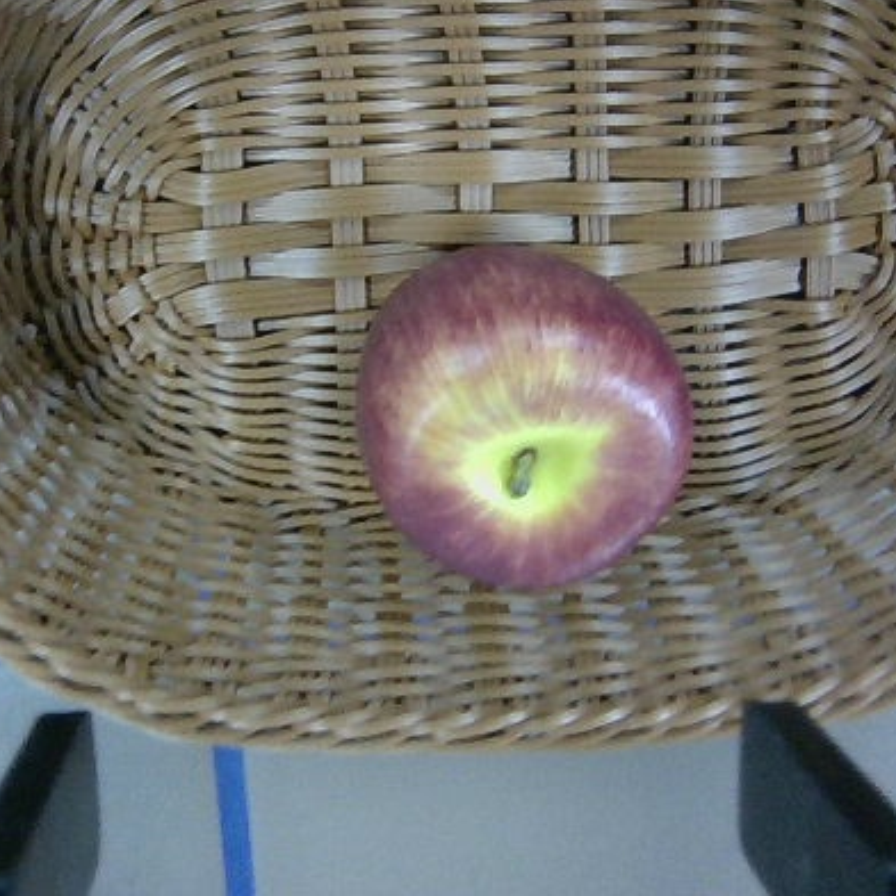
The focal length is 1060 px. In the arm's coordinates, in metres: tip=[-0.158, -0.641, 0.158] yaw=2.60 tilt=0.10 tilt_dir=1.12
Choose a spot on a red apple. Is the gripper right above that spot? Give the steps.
Red apple: at (523, 395)
Spot straight below the gripper: (380, 515)
Error right in the image: about 0.032 m
Error up in the image: about 0.030 m
Image right, in the arm's axes = (cos(yaw), sin(yaw)) = (cos(2.60), sin(2.60)) = (-0.857, 0.516)
Image up, in the arm's axes = (-sin(yaw), cos(yaw)) = (-0.516, -0.857)
Move = error right * image right + error up * image up = 0.032 * (-0.857, 0.516) + 0.030 * (-0.516, -0.857) = (-0.043, -0.009) m
Target = tip + move = (-0.158, -0.641) + (-0.043, -0.009) = (-0.201, -0.650) m
Length of the move = sqrt((-0.043)^2 + (-0.009)^2) = 0.044 m
Lined up (within 0.02 m)? 0.044 >= 0.02, so no
